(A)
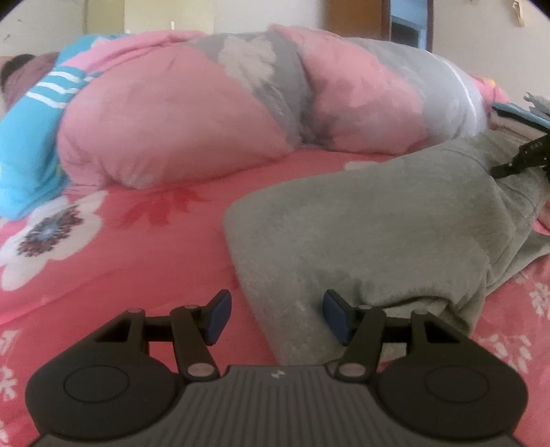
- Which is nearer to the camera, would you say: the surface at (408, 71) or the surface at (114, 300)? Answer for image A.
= surface at (114, 300)
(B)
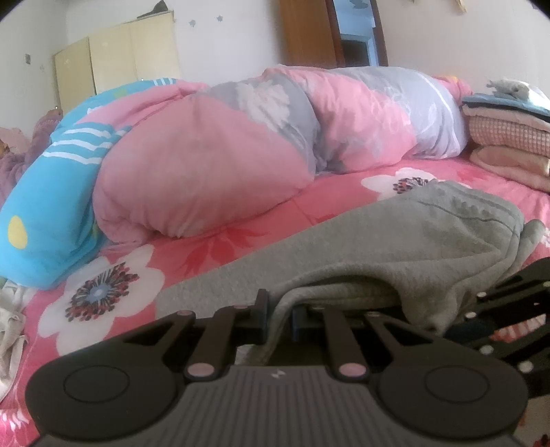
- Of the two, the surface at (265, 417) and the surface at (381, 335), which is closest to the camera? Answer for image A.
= surface at (265, 417)
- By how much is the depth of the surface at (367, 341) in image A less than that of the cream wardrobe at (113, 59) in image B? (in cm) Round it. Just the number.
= 125
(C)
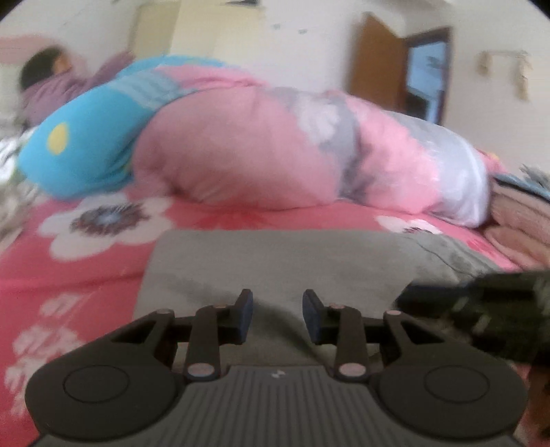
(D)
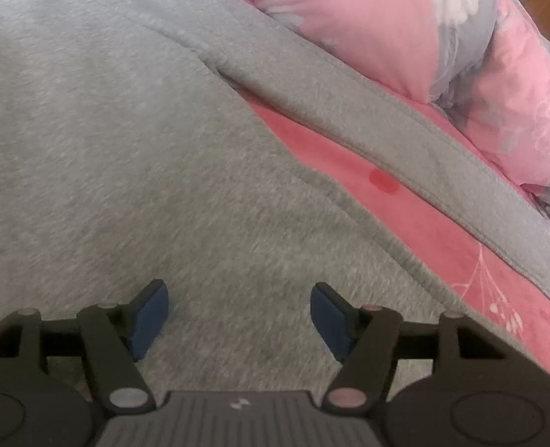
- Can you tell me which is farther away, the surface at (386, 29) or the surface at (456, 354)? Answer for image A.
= surface at (386, 29)
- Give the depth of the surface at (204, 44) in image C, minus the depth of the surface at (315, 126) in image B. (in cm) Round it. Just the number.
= 114
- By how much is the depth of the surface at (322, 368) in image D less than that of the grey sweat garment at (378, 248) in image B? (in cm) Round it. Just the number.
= 11
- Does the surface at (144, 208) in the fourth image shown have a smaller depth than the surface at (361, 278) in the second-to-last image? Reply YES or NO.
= YES
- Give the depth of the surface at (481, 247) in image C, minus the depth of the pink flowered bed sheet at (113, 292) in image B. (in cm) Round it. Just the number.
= 19
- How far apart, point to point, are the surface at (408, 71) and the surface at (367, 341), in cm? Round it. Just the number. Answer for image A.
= 49
